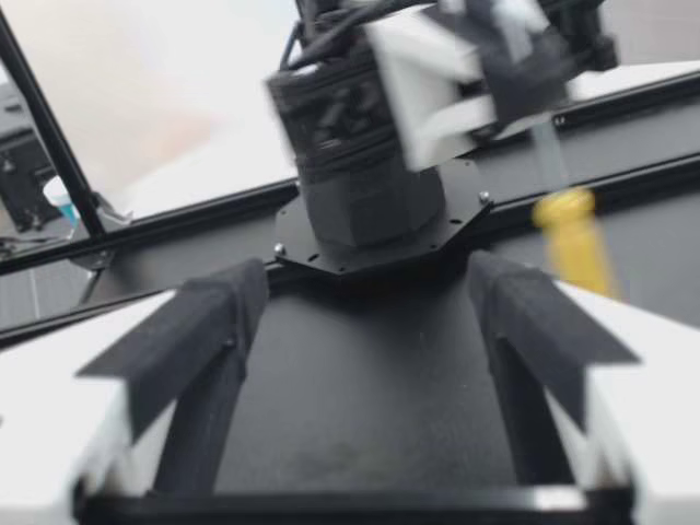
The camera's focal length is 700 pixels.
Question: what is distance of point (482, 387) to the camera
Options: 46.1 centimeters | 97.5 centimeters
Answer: 46.1 centimeters

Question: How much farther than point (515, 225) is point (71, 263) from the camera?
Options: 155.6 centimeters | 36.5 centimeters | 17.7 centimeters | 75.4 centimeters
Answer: 17.7 centimeters

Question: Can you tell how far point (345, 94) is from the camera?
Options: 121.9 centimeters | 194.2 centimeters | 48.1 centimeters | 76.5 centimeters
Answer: 48.1 centimeters

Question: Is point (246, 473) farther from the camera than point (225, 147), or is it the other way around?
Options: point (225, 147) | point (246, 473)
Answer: point (225, 147)

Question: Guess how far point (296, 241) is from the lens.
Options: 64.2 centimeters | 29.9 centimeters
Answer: 64.2 centimeters

